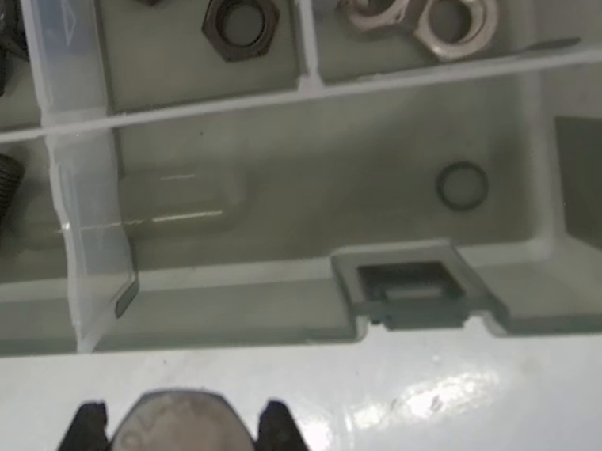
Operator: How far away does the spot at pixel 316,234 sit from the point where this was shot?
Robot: Maybe 20.3 centimeters.
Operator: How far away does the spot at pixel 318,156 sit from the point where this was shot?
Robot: Maybe 19.6 centimeters.
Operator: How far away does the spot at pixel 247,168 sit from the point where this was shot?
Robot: Maybe 19.6 centimeters.
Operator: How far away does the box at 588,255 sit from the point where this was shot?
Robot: Maybe 17.9 centimeters.
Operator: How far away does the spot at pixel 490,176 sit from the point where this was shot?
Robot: Maybe 19.9 centimeters.
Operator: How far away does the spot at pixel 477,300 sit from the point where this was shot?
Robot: Maybe 16.3 centimeters.
